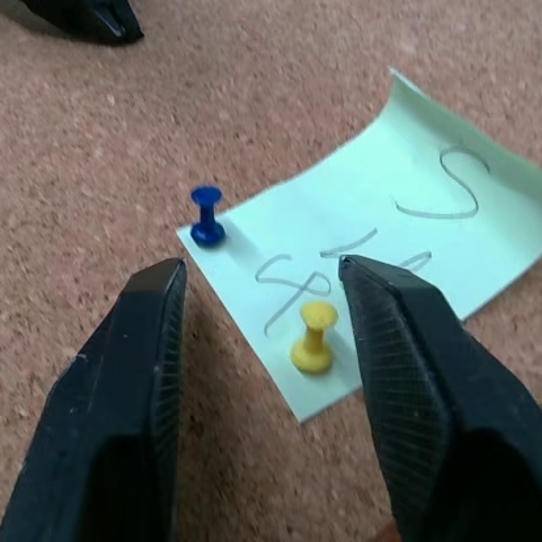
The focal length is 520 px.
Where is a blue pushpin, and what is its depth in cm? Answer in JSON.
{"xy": [209, 215], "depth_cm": 11.2}
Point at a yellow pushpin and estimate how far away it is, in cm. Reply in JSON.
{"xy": [312, 336], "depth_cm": 9.3}
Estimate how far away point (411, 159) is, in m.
0.130
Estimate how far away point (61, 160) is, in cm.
14.1
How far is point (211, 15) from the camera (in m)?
0.181
